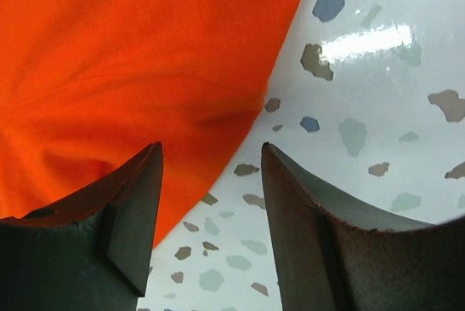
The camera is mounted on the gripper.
What's the distance from my viewpoint to the orange cloth at <104, 30>?
[1] 257 mm [2] 153 mm
=> 2
The orange cloth at <104, 30> on the left side of the tool?
[1] No [2] Yes
=> 2
